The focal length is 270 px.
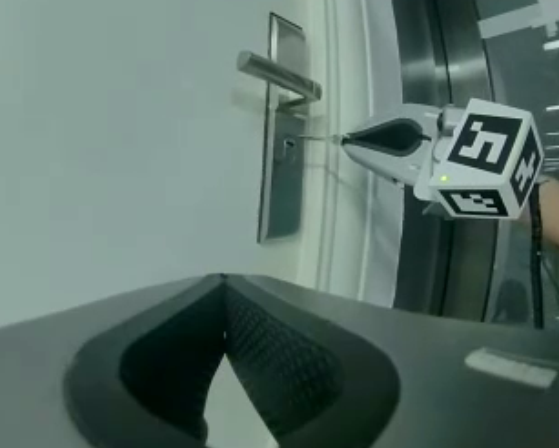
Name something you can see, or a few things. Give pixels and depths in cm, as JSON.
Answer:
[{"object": "key", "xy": [328, 139], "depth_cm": 40.3}, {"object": "plate", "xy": [281, 181], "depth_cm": 37.3}]

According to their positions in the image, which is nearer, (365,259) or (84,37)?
(84,37)

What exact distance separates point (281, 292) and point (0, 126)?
0.262 meters

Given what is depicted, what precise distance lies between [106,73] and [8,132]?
0.363 ft

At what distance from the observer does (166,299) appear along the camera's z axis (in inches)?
3.51

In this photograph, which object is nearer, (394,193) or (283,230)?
(283,230)

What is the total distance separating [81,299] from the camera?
0.235 m

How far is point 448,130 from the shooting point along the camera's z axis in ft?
0.818

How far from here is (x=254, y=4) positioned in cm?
30.3

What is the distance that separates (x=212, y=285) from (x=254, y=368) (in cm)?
3.4

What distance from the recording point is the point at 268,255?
0.387m

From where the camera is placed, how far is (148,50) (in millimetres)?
225

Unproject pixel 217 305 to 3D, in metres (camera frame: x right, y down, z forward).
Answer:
(-0.023, 0.032, 0.106)

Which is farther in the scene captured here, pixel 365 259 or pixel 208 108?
pixel 365 259

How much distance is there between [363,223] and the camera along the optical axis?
44.9 centimetres

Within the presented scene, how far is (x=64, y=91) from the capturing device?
0.182 metres

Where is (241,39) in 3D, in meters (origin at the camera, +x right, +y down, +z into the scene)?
(-0.043, -0.239, 0.300)

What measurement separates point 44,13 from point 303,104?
1.147 ft
